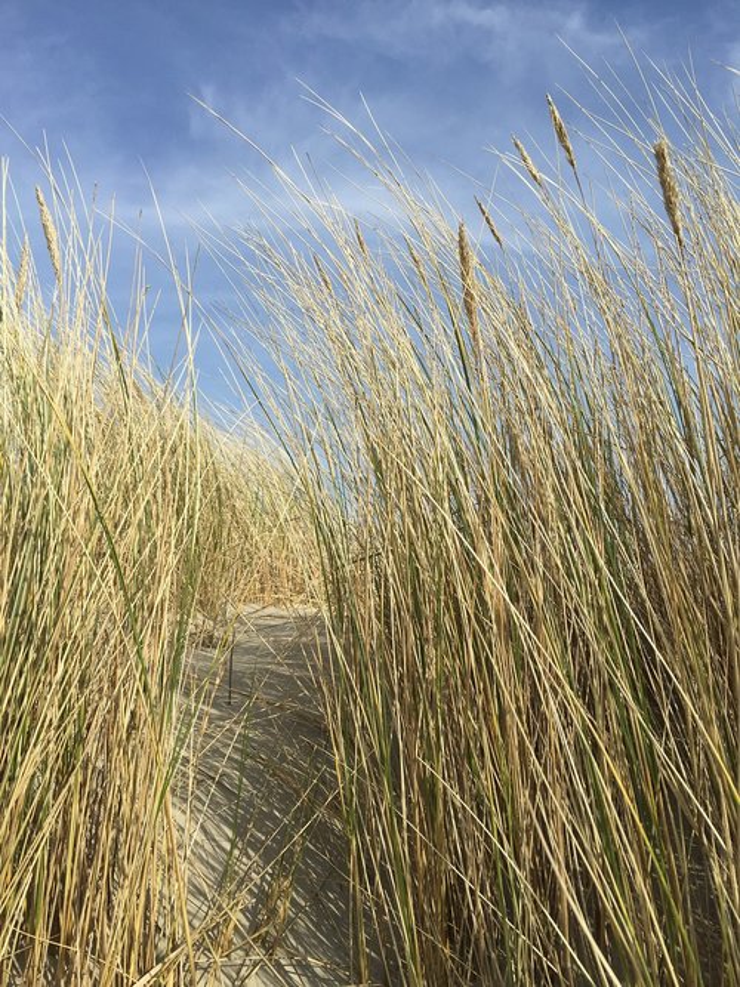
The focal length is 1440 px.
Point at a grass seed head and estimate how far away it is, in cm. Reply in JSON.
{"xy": [669, 188], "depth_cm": 196.8}
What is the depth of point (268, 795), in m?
2.217
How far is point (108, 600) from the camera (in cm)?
192.0
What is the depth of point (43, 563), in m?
1.933
